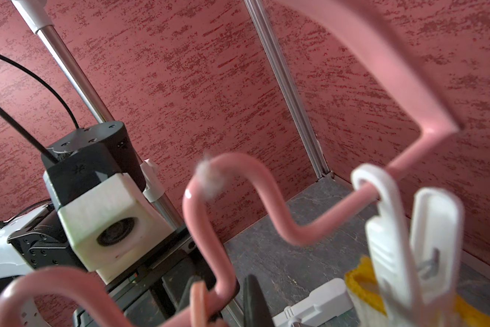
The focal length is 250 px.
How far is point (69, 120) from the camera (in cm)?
67.1
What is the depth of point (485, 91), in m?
0.289
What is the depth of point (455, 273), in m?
0.083
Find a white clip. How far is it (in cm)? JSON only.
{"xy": [397, 261], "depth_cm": 7.5}
